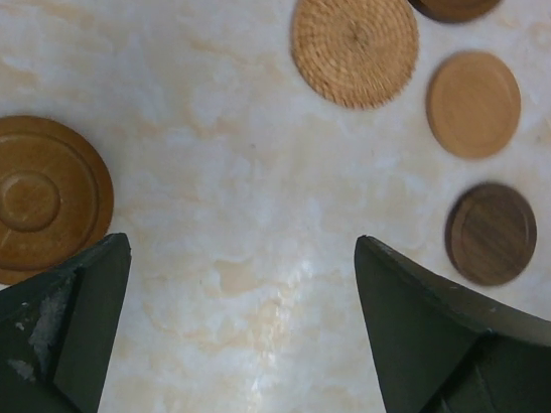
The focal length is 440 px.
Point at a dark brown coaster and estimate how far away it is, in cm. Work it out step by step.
Location: (491, 229)
Edges: (491, 183), (491, 285)
Apparent size = 285 - 183 = 102 px
Physical size ≈ 8.7 cm
Distance from the camera = focal length · physical size / apparent size = 440 · 8.7 / 102 = 37.5 cm
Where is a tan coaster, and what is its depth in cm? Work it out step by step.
Location: (472, 91)
Edges: (473, 51), (473, 158)
Apparent size = 158 - 51 = 107 px
Physical size ≈ 8.9 cm
Distance from the camera = focal length · physical size / apparent size = 440 · 8.9 / 107 = 36.6 cm
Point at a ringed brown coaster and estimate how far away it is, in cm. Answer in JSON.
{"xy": [22, 185], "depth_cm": 27.9}
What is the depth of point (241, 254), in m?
0.322
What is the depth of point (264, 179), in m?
0.325
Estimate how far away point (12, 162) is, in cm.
27.6
